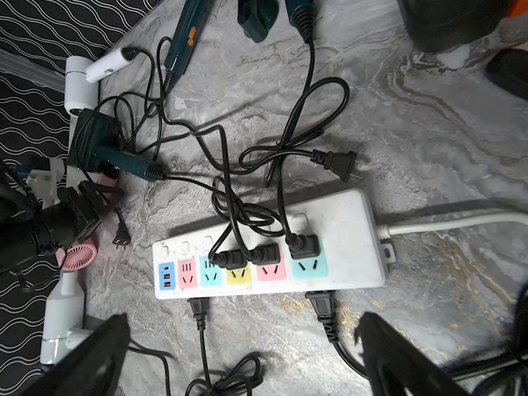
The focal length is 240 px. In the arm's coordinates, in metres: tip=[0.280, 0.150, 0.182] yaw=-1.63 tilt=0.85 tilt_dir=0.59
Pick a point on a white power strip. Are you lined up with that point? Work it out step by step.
White power strip: at (349, 265)
Where the gripper would land if lowered vertically: (338, 280)
Error right in the image ≈ 0.009 m
Error up in the image ≈ 0.013 m
Image right, in the arm's axes = (cos(yaw), sin(yaw)) = (cos(-1.63), sin(-1.63)) = (-0.059, -0.998)
Image up, in the arm's axes = (-sin(yaw), cos(yaw)) = (0.998, -0.059)
Move = error right · image right + error up · image up = 0.009 · (-0.059, -0.998) + 0.013 · (0.998, -0.059) = (0.012, -0.010) m
Goal = tip + move = (0.280, 0.150) + (0.012, -0.010) = (0.292, 0.140) m
Distance to move = √(0.012² + (-0.010)²) = 0.016 m
Lined up (within 0.02 m)? 0.016 < 0.02, so yes
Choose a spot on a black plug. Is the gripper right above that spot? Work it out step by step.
Black plug: at (198, 302)
Where the gripper would land if lowered vertically: (338, 280)
Error right in the image ≈ -0.181 m
Error up in the image ≈ -0.045 m
Image right, in the arm's axes = (cos(yaw), sin(yaw)) = (cos(-1.63), sin(-1.63)) = (-0.059, -0.998)
Image up, in the arm's axes = (-sin(yaw), cos(yaw)) = (0.998, -0.059)
Move = error right · image right + error up · image up = -0.181 · (-0.059, -0.998) + (-0.045) · (0.998, -0.059) = (-0.034, 0.183) m
Goal = tip + move = (0.280, 0.150) + (-0.034, 0.183) = (0.246, 0.333) m
Distance to move = √((-0.034)² + 0.183²) = 0.186 m
Lined up (within 0.02 m)? 0.186 ≥ 0.02, so no
